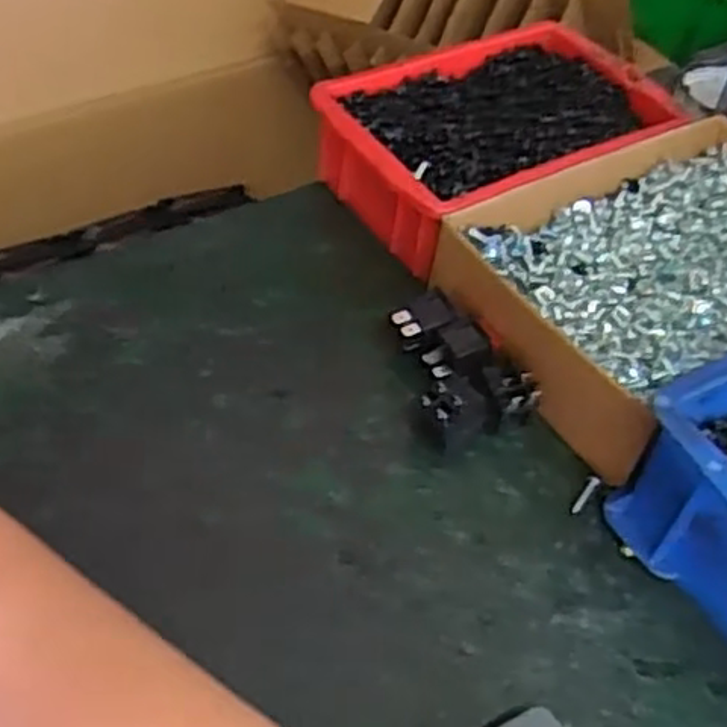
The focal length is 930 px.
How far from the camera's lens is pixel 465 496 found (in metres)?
0.45

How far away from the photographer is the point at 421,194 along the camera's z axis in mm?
508

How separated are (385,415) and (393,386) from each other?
1.9 centimetres

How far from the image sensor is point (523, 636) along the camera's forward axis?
1.309ft

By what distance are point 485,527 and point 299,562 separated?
0.296ft

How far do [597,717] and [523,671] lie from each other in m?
0.03

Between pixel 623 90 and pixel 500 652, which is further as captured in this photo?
pixel 623 90

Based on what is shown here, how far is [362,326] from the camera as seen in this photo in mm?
521

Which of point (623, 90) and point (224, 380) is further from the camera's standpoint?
point (623, 90)

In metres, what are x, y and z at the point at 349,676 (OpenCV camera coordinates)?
(-0.006, 0.130, 0.377)

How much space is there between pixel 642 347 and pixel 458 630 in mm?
183

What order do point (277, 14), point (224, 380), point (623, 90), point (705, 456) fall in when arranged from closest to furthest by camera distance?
point (705, 456) → point (224, 380) → point (623, 90) → point (277, 14)

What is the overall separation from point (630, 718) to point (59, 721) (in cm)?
23.7

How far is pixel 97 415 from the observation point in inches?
17.90

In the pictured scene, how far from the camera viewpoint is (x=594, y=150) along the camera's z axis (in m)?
0.54

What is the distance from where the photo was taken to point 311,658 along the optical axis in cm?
38.0

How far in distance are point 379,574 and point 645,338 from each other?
194 millimetres

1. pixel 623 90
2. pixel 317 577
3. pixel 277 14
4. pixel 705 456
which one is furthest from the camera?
pixel 277 14

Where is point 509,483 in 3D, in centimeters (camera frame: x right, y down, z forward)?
(7.0, 6.0, 45.7)

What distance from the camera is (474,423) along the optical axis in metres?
0.47

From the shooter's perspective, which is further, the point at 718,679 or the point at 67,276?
the point at 67,276

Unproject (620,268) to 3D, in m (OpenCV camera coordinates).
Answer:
(0.141, -0.050, 0.537)

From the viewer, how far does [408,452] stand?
0.46m
